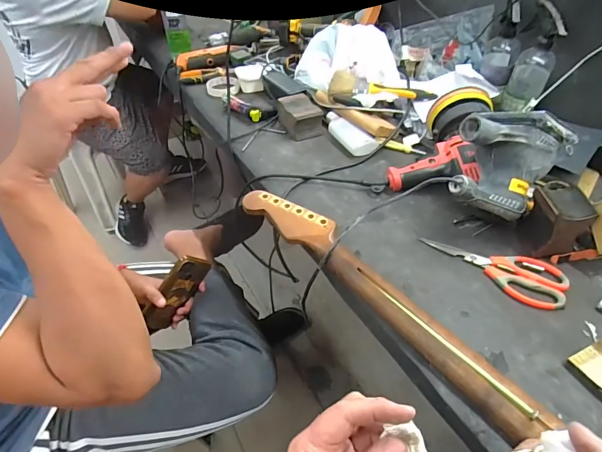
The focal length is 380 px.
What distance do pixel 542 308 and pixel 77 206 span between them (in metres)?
1.867

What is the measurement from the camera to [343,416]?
0.288 metres

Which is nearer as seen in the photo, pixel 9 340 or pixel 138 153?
pixel 9 340

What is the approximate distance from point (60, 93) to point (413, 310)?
45.1 cm

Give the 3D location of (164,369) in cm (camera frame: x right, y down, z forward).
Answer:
(-22.9, 24.0, 63.8)

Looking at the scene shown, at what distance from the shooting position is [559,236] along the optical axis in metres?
0.538

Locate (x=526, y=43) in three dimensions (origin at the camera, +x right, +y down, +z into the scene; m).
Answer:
(0.442, -0.358, 0.747)

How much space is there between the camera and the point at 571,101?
2.438ft

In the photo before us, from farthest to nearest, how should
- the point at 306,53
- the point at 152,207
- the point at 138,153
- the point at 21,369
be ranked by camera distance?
the point at 152,207
the point at 138,153
the point at 306,53
the point at 21,369

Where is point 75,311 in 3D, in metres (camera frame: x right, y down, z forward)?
(-0.220, 0.083, 0.373)

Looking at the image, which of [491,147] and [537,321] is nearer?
[537,321]

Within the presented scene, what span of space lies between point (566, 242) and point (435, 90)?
1.532 ft

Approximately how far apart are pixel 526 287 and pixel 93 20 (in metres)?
1.244

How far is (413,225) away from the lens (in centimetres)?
62.9

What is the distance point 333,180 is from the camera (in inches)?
28.11

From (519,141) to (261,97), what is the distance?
62.6 centimetres

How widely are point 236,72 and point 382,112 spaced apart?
0.410m

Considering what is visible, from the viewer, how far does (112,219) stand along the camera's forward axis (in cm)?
162.7

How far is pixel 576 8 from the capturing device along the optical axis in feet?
2.247

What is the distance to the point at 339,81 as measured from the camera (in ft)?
2.787

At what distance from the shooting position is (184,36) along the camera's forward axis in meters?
1.121

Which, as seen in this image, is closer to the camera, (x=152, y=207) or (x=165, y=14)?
(x=165, y=14)

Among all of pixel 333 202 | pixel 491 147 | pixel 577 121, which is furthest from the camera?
pixel 577 121
